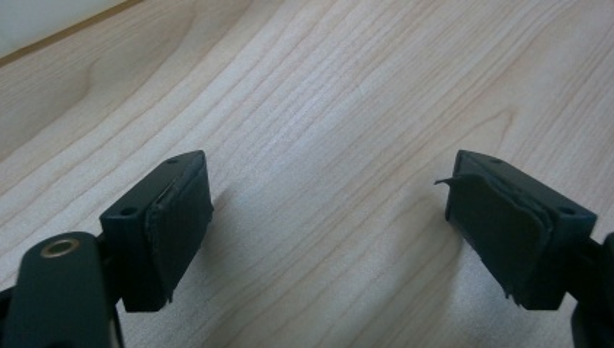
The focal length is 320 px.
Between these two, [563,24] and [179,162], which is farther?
[563,24]

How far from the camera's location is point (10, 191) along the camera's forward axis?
10.4cm

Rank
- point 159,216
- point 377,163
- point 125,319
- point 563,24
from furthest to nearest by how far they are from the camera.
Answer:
point 563,24, point 377,163, point 125,319, point 159,216

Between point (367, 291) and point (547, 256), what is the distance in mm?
47

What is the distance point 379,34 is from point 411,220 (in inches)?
3.18

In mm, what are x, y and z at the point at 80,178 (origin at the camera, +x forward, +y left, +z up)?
(106, 77, -1)

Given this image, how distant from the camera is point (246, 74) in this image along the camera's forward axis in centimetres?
12.4

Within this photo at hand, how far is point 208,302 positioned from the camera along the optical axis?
0.300 ft

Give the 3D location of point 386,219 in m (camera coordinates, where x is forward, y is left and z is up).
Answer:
(0.101, -0.025, -0.014)

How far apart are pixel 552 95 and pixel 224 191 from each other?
128 mm

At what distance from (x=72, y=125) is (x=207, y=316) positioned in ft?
0.280

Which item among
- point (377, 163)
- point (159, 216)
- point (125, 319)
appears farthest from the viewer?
point (377, 163)

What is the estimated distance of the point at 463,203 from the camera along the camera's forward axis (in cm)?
8.4

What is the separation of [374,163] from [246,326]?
0.065m

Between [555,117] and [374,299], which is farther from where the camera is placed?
[555,117]

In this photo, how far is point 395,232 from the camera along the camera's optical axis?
0.327ft

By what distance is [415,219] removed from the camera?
10.1cm

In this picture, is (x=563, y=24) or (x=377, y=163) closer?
(x=377, y=163)

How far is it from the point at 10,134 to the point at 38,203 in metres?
0.032

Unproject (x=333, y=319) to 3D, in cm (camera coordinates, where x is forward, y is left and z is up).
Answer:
(9.0, -0.8, -4.1)

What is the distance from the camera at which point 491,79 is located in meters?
0.124

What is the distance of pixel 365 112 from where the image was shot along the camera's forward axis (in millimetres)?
117

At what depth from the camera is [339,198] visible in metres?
0.104
